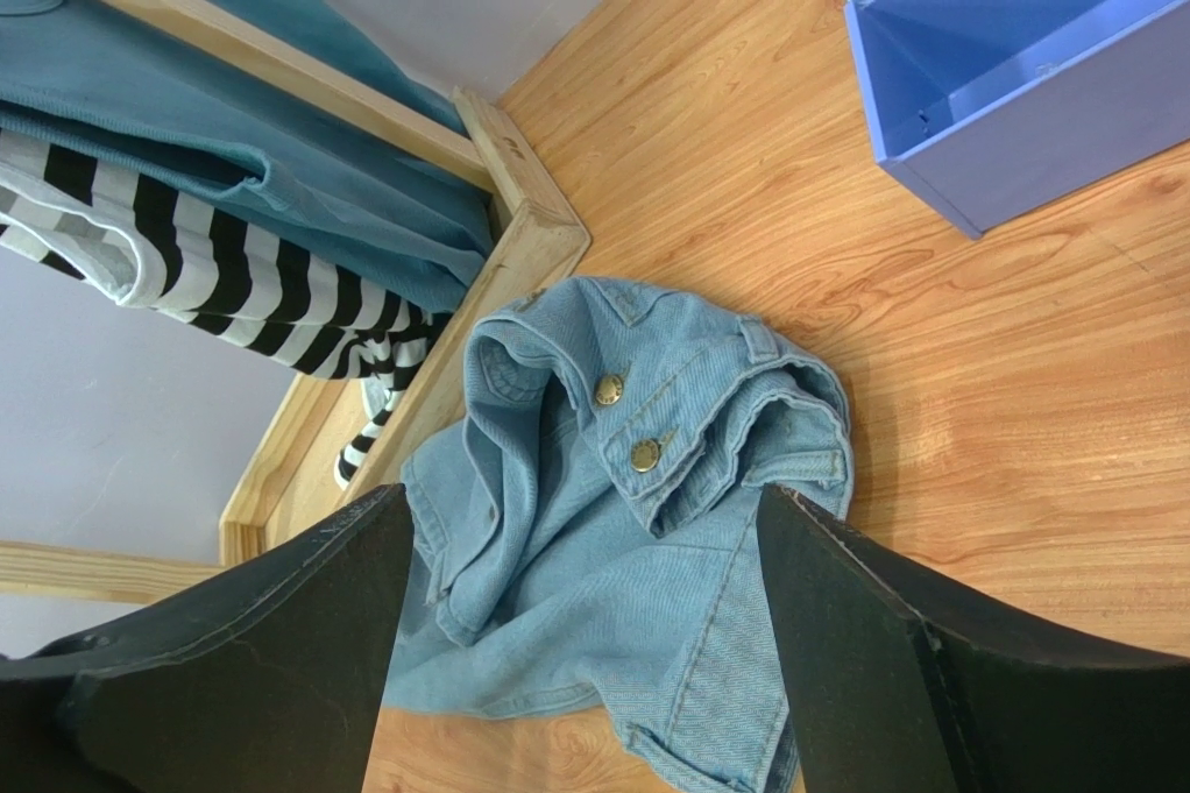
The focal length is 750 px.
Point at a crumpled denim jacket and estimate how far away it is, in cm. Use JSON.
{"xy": [636, 508], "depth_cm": 36.8}
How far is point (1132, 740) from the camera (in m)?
0.050
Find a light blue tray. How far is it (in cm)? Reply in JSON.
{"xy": [1072, 89], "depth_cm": 22.6}
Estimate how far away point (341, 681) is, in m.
0.108
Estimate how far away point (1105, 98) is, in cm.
23.0
